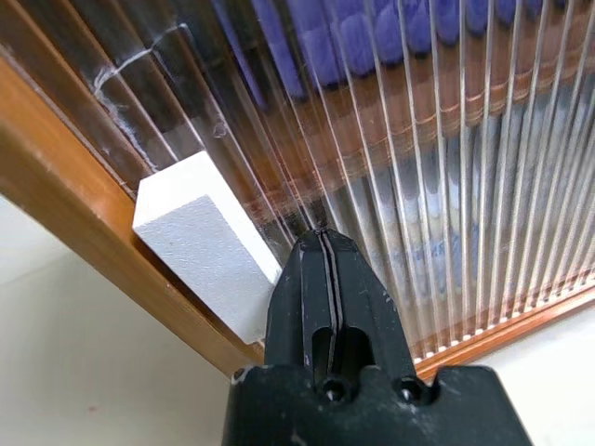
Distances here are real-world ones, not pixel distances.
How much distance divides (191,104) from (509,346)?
18.8cm

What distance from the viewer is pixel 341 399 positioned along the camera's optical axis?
0.198 ft

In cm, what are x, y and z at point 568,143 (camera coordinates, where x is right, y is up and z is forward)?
(8.7, 2.6, 11.7)

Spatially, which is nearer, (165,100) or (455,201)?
(165,100)

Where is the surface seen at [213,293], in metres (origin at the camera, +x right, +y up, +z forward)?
(-0.021, -0.017, 0.092)

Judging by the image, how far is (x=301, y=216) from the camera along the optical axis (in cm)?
11.1

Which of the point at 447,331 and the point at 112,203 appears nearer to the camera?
the point at 112,203

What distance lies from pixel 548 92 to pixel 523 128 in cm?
1.1

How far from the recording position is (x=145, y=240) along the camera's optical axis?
8.1 centimetres

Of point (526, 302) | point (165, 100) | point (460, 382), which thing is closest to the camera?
point (460, 382)

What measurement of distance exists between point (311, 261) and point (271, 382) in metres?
0.035

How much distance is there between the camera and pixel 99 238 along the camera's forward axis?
0.081m

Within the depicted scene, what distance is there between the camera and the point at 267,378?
60 mm

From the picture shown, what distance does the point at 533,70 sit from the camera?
9.8cm

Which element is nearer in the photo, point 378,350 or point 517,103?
point 378,350

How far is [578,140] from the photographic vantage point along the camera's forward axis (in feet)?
0.384

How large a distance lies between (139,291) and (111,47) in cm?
5.7

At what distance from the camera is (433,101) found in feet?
0.320

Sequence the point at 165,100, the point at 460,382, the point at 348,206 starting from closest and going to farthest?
the point at 460,382 → the point at 165,100 → the point at 348,206

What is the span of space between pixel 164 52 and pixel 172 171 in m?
0.026

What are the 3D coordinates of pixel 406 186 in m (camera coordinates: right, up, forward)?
(0.034, 0.012, 0.114)

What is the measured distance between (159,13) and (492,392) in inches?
3.67

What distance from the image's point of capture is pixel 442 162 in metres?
0.111
